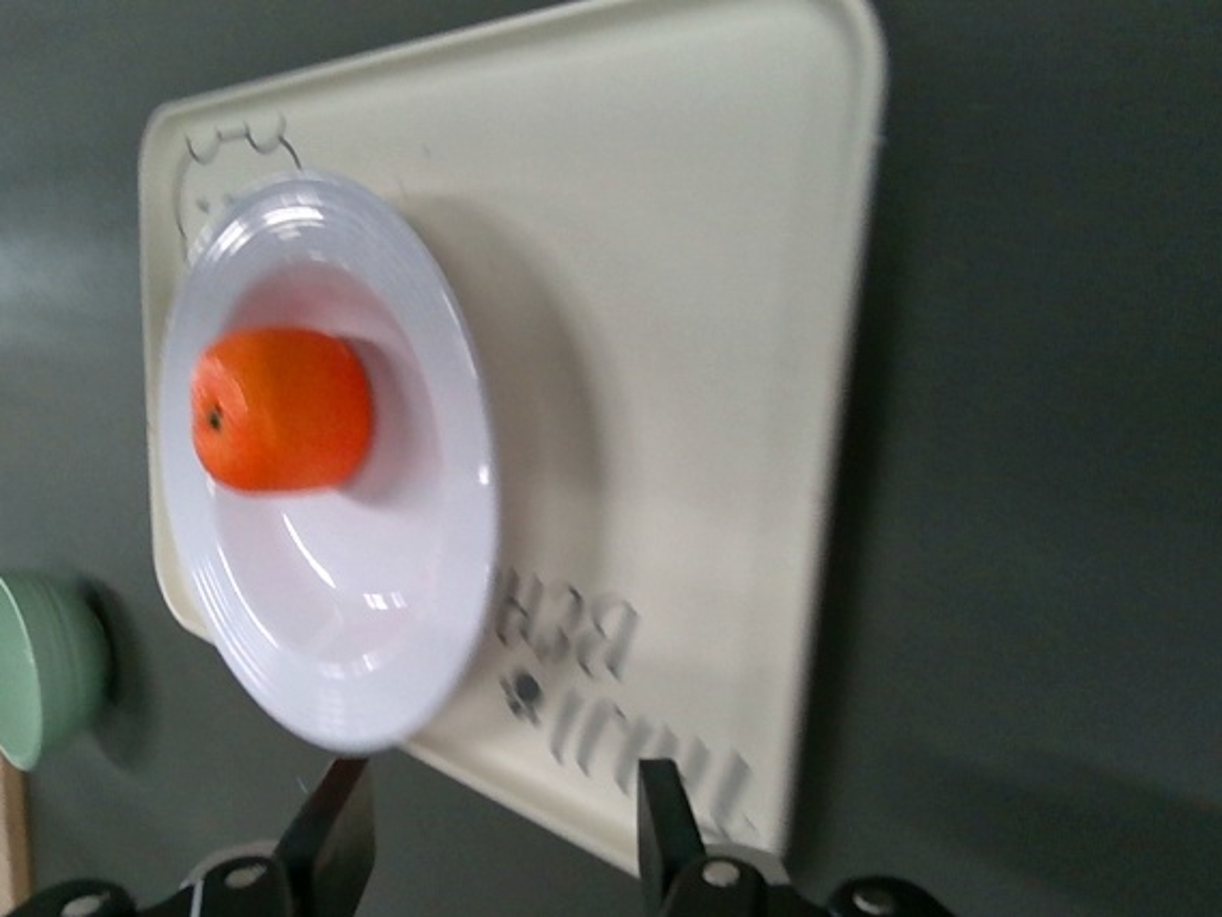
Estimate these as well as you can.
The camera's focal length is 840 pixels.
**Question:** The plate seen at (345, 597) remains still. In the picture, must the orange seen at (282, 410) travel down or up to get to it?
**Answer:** down

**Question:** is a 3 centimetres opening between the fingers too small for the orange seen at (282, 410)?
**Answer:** yes

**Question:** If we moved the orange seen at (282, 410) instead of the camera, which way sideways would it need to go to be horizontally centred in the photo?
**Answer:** right

